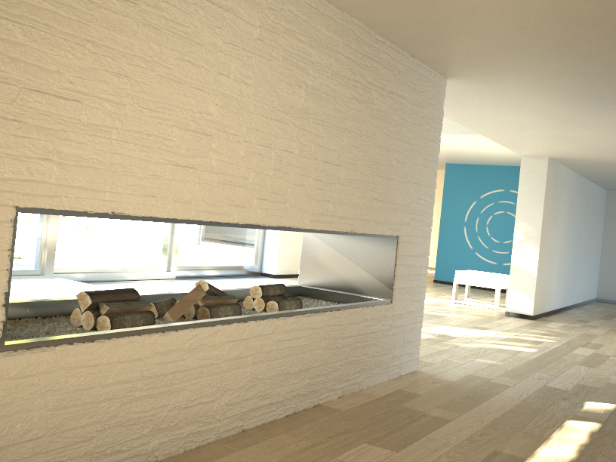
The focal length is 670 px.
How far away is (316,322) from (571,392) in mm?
1994

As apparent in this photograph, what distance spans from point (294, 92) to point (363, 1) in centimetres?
56

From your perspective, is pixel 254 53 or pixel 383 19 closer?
pixel 254 53

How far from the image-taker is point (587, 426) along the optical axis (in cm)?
351

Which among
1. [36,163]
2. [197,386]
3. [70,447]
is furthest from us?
[197,386]

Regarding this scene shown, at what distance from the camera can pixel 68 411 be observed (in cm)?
208

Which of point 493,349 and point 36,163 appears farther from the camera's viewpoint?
point 493,349

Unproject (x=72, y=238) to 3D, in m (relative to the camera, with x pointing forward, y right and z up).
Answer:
(7.09, -2.49, -0.08)

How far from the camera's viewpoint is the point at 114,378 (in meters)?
2.23

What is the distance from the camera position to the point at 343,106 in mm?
3333

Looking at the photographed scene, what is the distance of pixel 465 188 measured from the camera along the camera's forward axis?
1201 centimetres

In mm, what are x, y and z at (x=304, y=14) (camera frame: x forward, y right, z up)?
(2962, -15, 964)

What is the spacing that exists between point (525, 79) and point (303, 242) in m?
1.76

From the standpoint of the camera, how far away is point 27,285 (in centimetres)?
443

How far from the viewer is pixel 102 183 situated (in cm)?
210

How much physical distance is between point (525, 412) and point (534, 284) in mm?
4574

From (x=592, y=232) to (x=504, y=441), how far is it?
873cm

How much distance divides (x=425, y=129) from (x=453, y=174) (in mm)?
8160

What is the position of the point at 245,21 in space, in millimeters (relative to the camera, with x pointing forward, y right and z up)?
(2640, -247, 832)

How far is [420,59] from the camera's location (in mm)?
4002

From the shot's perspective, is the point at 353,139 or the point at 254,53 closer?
the point at 254,53

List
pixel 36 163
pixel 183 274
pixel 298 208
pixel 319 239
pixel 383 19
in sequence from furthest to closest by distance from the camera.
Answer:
pixel 183 274 > pixel 319 239 > pixel 383 19 > pixel 298 208 > pixel 36 163

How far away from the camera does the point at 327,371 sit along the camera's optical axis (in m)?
3.44
